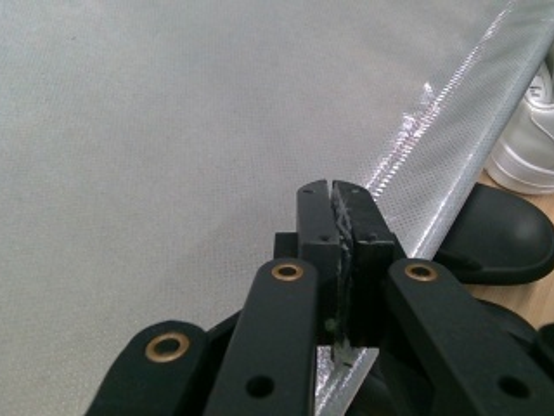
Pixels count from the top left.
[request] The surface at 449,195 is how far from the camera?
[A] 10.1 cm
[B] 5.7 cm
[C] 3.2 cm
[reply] [A]
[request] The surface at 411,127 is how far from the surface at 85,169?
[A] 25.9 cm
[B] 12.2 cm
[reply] [B]
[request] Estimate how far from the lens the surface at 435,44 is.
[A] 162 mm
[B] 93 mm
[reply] [A]
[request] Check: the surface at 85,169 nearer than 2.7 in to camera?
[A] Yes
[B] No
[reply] [B]
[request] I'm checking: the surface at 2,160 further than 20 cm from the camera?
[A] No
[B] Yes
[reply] [A]
